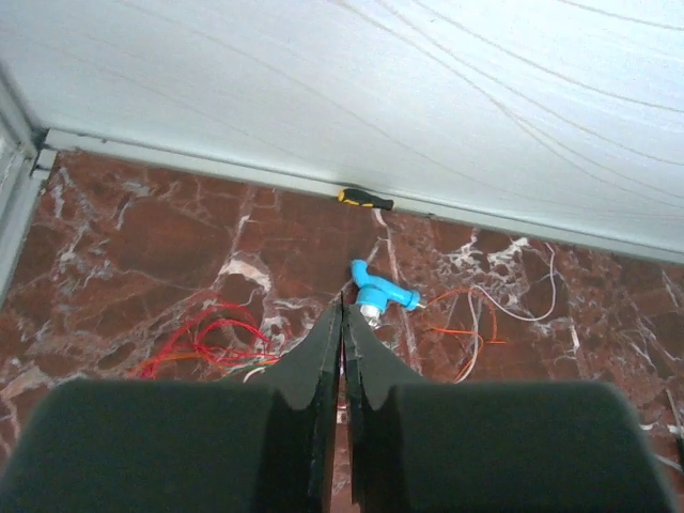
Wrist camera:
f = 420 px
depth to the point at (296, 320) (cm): 51
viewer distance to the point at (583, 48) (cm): 36
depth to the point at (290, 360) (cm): 9
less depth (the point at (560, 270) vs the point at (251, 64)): point at (251, 64)
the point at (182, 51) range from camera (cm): 39
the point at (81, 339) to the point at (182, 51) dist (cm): 31
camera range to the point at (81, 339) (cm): 43
